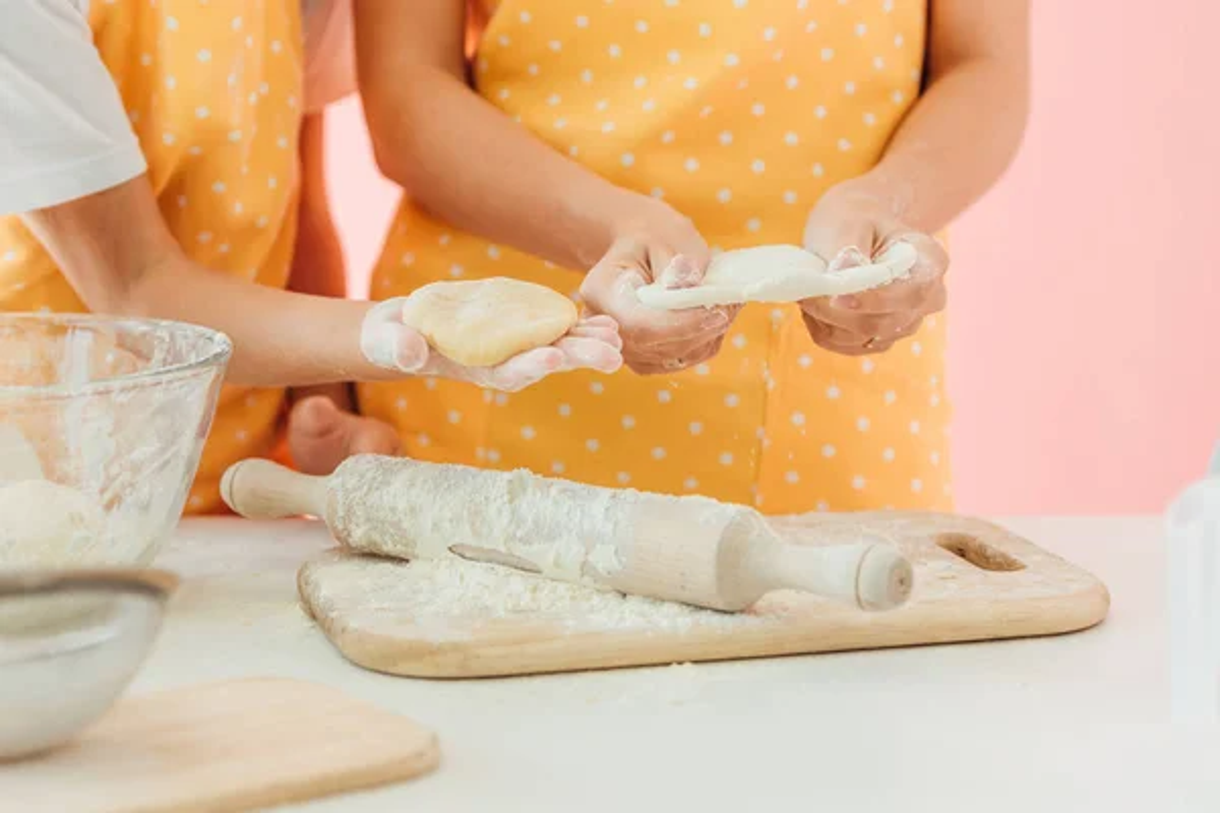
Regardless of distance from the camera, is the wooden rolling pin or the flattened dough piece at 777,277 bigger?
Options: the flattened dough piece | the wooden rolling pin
the wooden rolling pin
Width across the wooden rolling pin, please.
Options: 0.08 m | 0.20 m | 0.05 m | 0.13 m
0.05 m
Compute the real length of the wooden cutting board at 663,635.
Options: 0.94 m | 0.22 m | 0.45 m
0.45 m
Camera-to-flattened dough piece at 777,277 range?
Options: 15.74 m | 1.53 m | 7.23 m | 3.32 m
1.53 m
